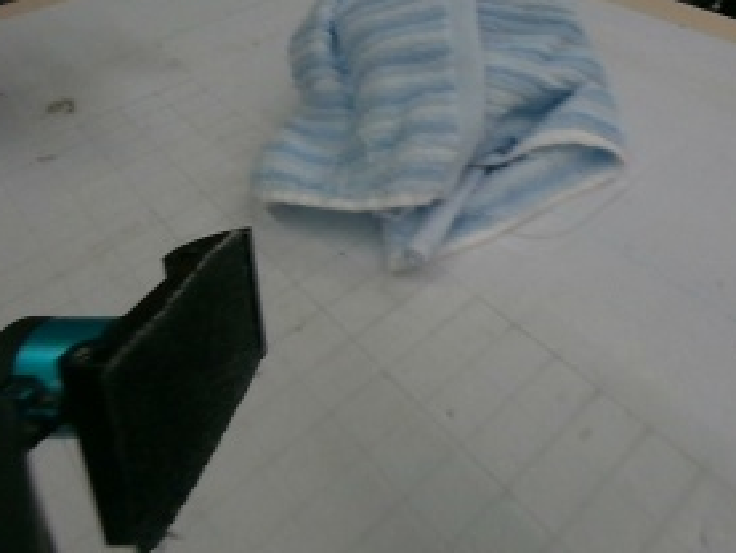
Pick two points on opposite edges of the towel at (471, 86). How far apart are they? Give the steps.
Physical size ≈ 17.5 cm
Edges: (258, 172), (588, 39)
Size in pixels = √((588 - 258)² + (172 - 39)²) = 356 px
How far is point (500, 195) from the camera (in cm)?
26.5
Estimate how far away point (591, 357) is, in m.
0.206
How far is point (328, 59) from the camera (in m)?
0.270
